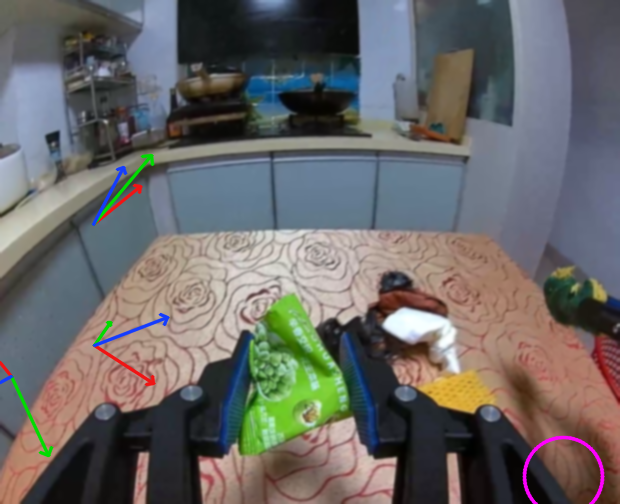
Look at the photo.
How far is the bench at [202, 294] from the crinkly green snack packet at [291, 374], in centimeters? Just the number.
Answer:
28.3
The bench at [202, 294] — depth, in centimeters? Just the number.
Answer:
35.0
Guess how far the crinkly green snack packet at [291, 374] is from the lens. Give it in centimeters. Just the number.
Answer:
9.9
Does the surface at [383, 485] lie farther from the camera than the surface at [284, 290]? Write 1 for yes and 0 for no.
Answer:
0
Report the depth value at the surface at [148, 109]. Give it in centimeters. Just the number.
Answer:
113.0
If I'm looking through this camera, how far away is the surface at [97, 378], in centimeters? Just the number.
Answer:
21.9
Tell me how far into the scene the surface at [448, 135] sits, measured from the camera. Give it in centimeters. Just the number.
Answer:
100.2
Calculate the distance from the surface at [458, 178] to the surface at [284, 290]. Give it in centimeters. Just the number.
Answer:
97.0
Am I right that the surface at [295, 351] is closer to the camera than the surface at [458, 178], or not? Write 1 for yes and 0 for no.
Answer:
1
